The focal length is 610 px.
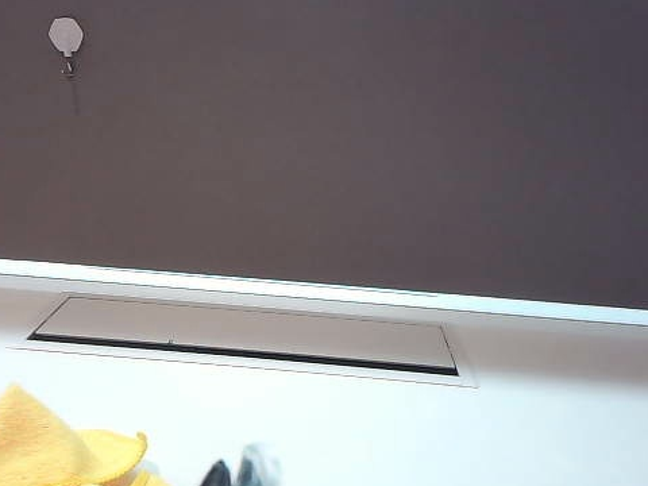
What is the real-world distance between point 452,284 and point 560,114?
0.19m

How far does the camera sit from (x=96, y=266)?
0.63 meters

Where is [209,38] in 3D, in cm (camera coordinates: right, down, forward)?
(-10.5, -18.8, 55.8)

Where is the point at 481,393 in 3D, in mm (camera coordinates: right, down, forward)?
(127, 122, 507)

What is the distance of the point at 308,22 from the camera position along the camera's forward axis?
554 millimetres

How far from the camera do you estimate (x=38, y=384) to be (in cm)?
46.2

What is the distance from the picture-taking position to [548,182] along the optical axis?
1.977ft

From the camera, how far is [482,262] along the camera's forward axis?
63.1 cm

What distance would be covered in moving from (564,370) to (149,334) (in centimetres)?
37.1

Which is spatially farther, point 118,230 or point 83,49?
point 118,230

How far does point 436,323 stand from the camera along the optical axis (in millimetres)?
623

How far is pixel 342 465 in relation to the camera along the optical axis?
16.01 inches

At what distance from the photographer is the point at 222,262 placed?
633mm

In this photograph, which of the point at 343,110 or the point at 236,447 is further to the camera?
the point at 343,110

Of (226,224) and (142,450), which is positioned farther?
(226,224)

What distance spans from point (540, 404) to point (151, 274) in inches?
15.56

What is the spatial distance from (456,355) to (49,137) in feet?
1.44

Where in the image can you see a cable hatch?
(246, 335)
